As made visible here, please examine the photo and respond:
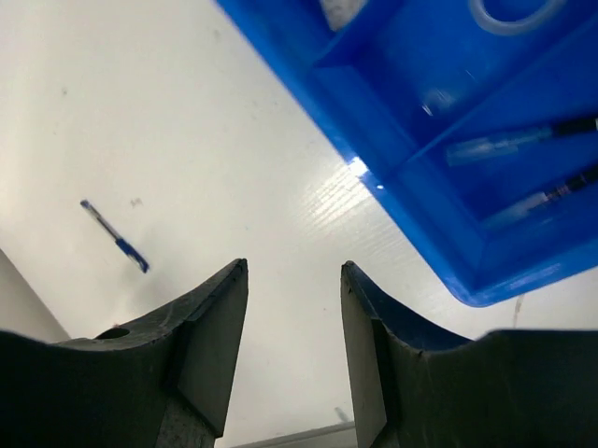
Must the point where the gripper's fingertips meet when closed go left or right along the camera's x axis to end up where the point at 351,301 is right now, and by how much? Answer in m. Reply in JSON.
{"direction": "right", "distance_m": 0.019}

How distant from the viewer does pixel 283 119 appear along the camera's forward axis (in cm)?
32.0

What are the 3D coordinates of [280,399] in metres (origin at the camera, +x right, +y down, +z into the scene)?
(-0.036, 0.241, 0.495)

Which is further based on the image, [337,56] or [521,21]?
[337,56]

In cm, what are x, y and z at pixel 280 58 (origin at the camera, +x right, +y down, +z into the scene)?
(-1.5, -9.2, 20.7)

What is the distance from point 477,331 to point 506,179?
136mm

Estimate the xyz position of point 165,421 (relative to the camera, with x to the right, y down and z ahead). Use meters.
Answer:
(-0.027, 0.038, 0.068)

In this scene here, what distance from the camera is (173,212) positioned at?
0.45 m

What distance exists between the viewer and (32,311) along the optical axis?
33.49 inches

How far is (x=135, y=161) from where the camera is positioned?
1.480 ft

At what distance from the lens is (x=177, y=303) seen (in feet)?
0.32

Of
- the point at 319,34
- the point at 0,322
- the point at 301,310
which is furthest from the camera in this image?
the point at 0,322

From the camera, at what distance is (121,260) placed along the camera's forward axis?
56.6 cm

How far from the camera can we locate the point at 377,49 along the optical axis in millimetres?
254

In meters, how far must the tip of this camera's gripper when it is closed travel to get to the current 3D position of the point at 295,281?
0.25

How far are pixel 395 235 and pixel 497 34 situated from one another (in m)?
0.16

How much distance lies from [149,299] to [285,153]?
37.2 centimetres

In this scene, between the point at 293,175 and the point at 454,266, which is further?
the point at 293,175

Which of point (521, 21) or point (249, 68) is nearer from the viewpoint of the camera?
point (521, 21)

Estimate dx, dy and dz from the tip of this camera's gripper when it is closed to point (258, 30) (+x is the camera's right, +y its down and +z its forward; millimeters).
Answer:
(-22, -128, 58)

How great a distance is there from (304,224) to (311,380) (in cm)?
21.1

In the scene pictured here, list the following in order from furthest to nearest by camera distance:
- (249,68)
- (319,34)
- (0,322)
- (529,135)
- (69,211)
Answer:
(0,322)
(69,211)
(249,68)
(319,34)
(529,135)

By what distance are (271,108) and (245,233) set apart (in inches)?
5.60

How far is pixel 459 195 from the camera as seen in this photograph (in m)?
0.26

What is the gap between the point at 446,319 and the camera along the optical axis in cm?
31.8

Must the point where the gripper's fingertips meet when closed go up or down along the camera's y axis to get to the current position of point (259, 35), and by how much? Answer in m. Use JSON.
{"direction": "up", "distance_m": 0.125}

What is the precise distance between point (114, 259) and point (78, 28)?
326mm
